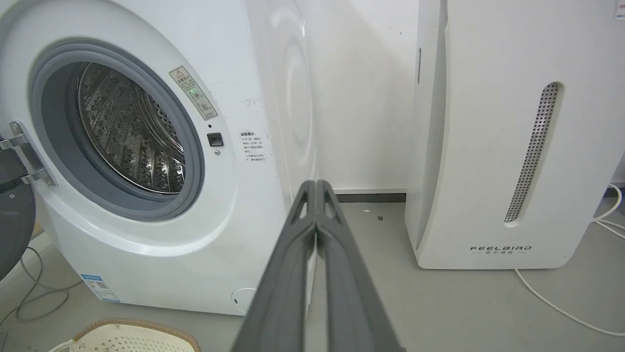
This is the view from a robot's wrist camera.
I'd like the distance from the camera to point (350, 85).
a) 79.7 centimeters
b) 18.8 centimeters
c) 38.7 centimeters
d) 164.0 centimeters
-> a)
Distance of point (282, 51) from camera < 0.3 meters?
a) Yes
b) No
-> b)
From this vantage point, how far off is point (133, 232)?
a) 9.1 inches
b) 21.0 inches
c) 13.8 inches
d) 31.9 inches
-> b)
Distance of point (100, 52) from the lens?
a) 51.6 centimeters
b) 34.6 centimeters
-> b)
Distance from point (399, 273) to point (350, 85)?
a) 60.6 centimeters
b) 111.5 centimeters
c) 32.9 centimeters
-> a)
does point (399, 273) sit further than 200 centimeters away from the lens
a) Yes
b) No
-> b)
